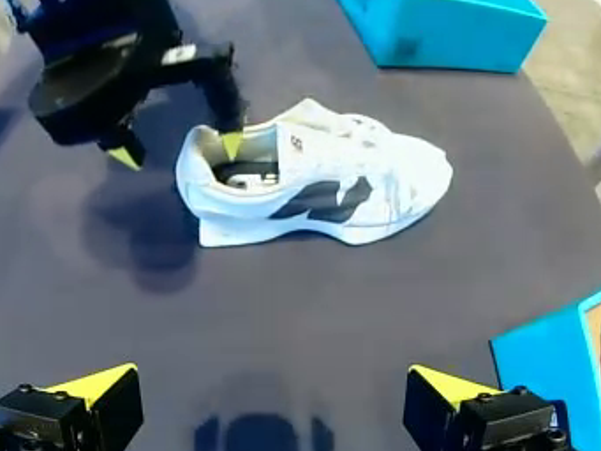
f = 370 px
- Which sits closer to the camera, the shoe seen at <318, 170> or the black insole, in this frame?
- The shoe, by the look of it.
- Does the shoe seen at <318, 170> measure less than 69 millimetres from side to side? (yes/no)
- No
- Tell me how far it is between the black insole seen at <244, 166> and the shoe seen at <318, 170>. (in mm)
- 92 millimetres
